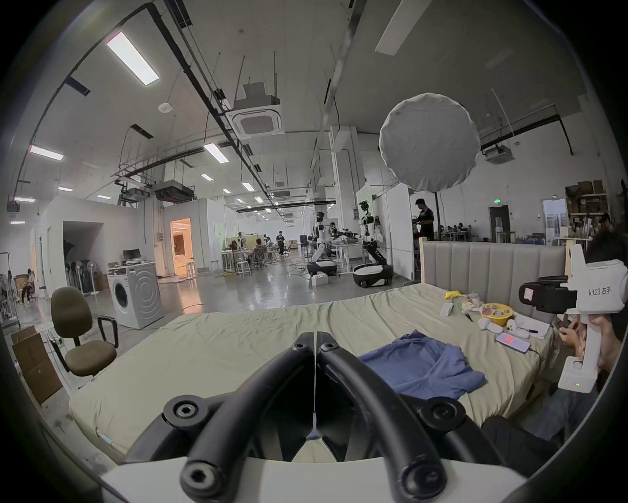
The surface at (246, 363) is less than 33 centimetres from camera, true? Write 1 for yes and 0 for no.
0
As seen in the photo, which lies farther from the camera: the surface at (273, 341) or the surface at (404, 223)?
The surface at (404, 223).
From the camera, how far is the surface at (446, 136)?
About 97.1 centimetres.
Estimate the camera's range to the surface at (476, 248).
About 83.1 centimetres.
